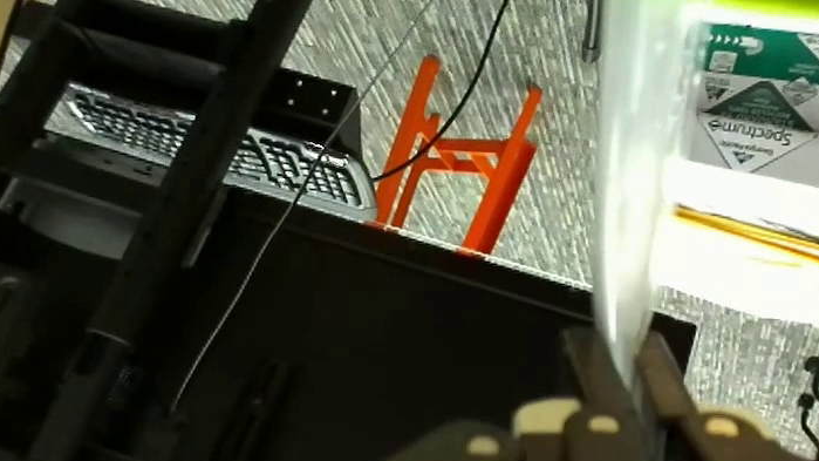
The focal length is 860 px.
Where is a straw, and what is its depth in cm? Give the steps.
Location: (646, 113)
Opposite edges: (598, 130), (678, 135)
Size in the image = sqrt((678 - 598)^2 + (135 - 130)^2) = 80 px
True size: about 1.4 cm
Distance = focal length * true size / size in the image = 860 * 1.4 / 80 = 15.1 cm
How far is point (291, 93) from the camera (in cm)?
113.7
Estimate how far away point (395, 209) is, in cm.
235.4
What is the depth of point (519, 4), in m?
1.841
